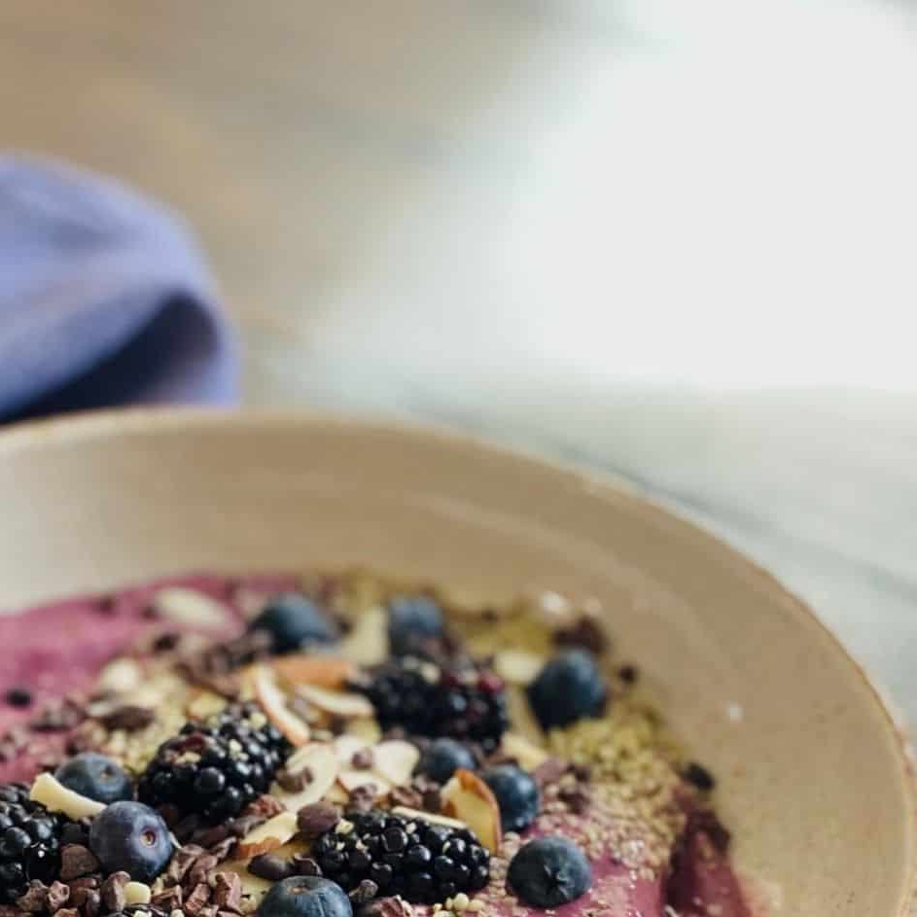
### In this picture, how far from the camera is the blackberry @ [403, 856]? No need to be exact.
332 mm

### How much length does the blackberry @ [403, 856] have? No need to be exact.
25 mm

